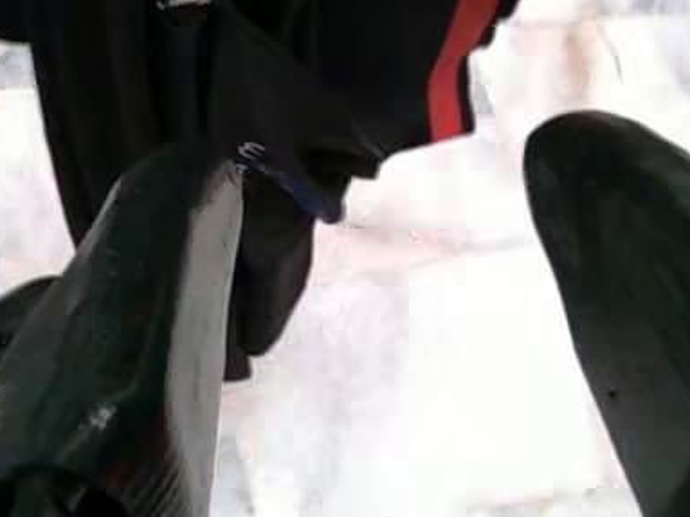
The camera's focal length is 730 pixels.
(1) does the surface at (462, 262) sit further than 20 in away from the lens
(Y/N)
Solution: Y
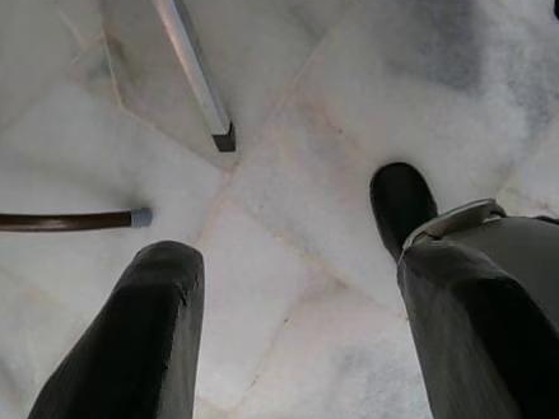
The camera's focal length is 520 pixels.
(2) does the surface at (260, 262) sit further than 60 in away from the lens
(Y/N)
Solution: N
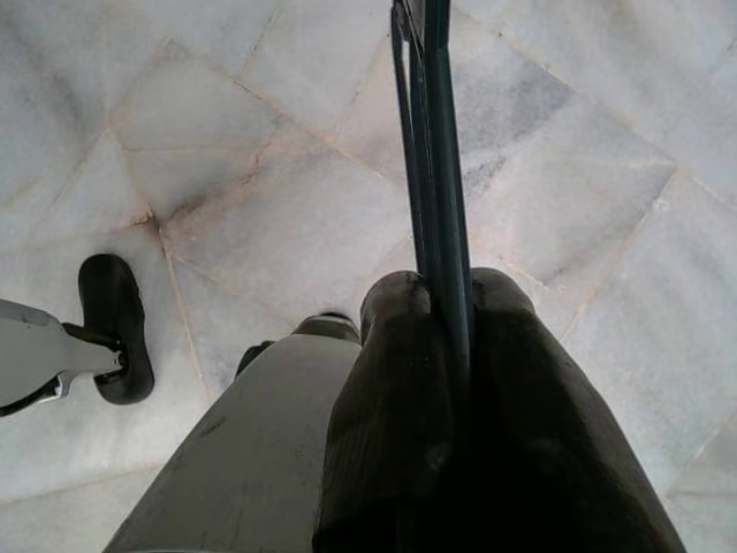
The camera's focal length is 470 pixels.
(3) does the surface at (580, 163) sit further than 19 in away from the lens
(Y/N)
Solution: Y
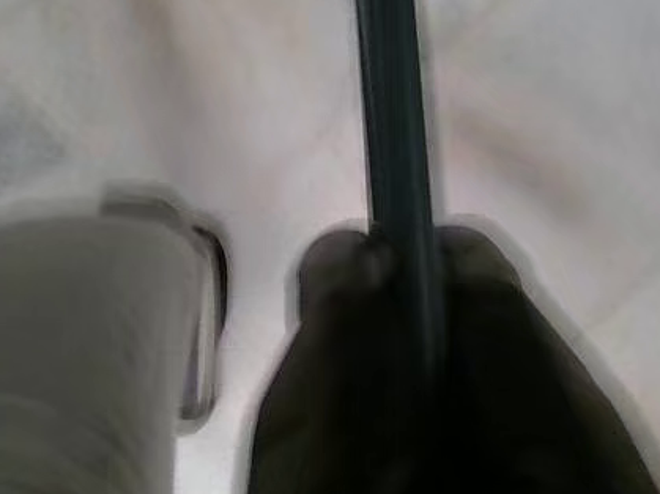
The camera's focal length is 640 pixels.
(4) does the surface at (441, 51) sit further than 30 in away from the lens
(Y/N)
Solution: N
